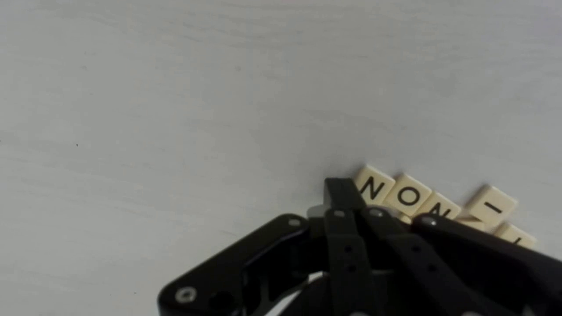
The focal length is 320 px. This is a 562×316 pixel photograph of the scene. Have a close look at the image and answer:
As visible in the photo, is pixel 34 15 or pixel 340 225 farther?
pixel 34 15

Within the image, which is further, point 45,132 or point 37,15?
point 45,132

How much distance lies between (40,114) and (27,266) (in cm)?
11.1

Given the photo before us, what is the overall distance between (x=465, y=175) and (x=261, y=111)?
0.372 ft

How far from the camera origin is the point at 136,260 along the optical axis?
208 mm

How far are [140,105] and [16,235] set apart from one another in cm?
13.0

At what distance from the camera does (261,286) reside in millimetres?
103

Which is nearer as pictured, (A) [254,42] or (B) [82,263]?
(A) [254,42]

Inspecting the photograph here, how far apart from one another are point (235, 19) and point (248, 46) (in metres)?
0.014

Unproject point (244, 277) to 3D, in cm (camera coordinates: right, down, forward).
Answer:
(-1.1, 3.4, 9.4)

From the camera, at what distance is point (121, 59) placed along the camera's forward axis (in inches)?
6.57

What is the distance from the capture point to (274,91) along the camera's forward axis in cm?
16.5

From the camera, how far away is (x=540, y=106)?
0.158 meters

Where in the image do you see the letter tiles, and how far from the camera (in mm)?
[408,196], 174 mm

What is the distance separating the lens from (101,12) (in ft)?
0.525

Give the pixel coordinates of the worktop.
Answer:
(175, 109)

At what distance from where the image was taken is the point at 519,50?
0.151 metres

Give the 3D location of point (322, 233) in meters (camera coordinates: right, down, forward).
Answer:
(0.015, 0.028, 0.123)

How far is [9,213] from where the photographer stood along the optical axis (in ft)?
0.673
